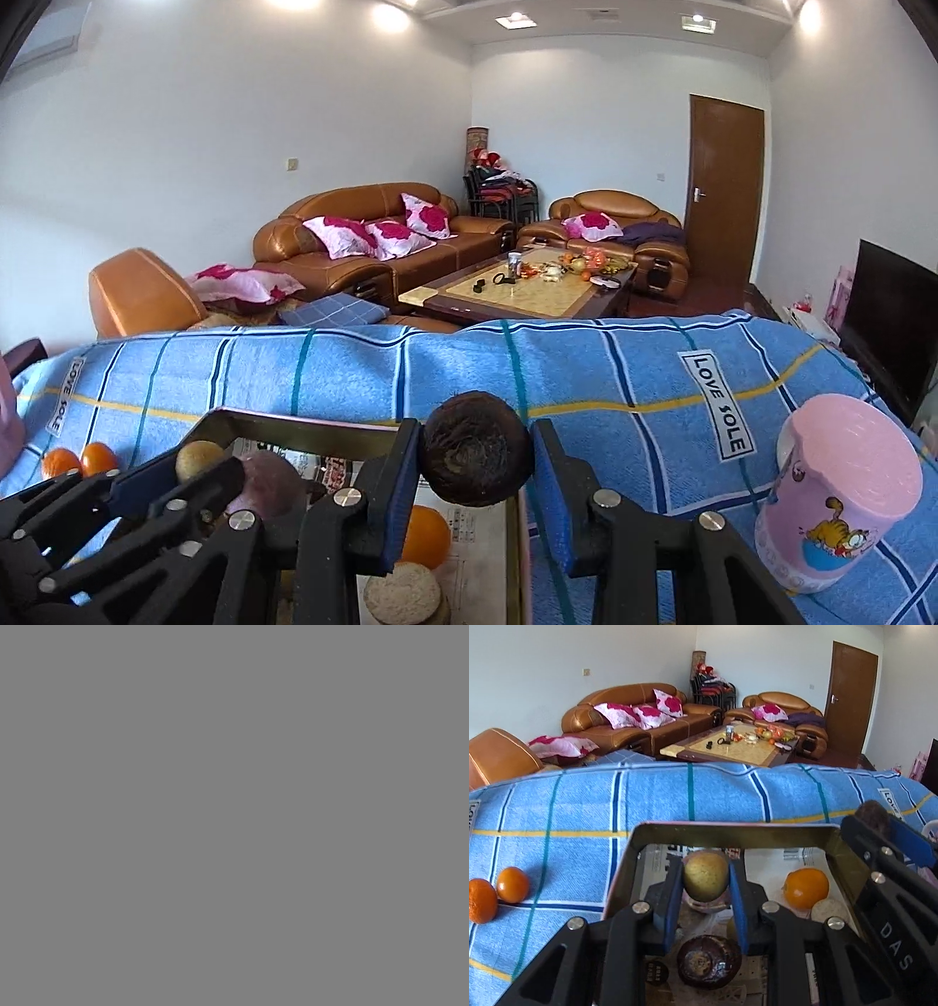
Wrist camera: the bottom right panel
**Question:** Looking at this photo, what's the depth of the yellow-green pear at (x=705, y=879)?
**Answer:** approx. 10.5 cm

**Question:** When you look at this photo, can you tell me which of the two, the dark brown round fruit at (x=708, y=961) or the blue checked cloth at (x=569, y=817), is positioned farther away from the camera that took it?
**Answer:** the blue checked cloth

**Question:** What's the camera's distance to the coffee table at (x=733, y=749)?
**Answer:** approx. 142.1 cm

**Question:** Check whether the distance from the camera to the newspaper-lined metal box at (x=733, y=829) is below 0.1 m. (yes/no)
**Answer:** no

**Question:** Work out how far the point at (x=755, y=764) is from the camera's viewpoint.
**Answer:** approx. 125.7 cm

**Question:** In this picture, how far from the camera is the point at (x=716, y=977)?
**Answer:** approx. 9.8 cm

